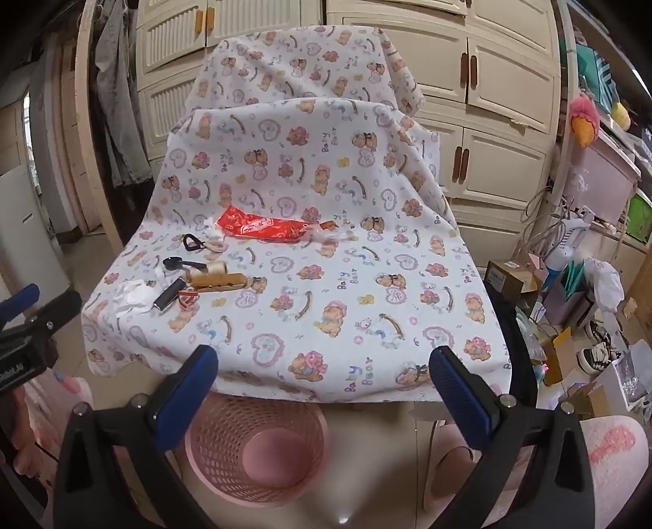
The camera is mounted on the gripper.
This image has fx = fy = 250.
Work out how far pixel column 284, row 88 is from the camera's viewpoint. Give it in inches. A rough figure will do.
17 in.

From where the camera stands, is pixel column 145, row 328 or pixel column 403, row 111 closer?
Pixel column 145, row 328 is nearer the lens.

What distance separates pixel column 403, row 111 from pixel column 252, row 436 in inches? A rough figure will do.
The distance is about 33 in.

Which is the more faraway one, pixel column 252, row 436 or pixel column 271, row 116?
The farther one is pixel column 252, row 436.

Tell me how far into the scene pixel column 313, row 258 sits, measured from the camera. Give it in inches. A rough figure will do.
13 in, roughly.

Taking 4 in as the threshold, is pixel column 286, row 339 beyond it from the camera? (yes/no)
yes

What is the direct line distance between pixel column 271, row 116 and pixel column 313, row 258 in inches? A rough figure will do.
Approximately 9 in.

